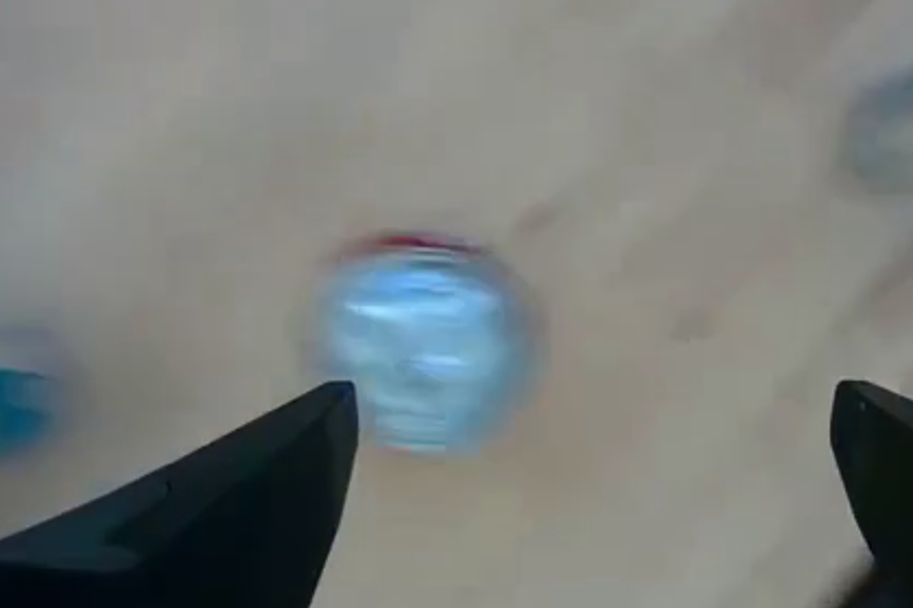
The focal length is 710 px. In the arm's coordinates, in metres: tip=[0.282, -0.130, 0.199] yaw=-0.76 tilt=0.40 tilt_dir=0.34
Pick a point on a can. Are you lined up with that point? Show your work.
Can: at (424, 331)
Spot straight below the gripper: (458, 335)
Gap right in the picture ≈ -0.016 m
Gap up in the picture ≈ 0.002 m
Picture right, in the arm's axes = (cos(yaw), sin(yaw)) = (cos(-0.76), sin(-0.76)) = (0.725, -0.689)
Picture up, in the arm's axes = (-sin(yaw), cos(yaw)) = (0.689, 0.725)
Move = gap right * picture right + gap up * picture up = -0.016 * (0.725, -0.689) + 0.002 * (0.689, 0.725) = (-0.010, 0.012) m
Target = tip + move = (0.282, -0.130) + (-0.010, 0.012) = (0.272, -0.118) m
Length of the move = sqrt((-0.010)^2 + 0.012^2) = 0.016 m
Lined up (within 0.02 m)? 0.016 < 0.02, so yes
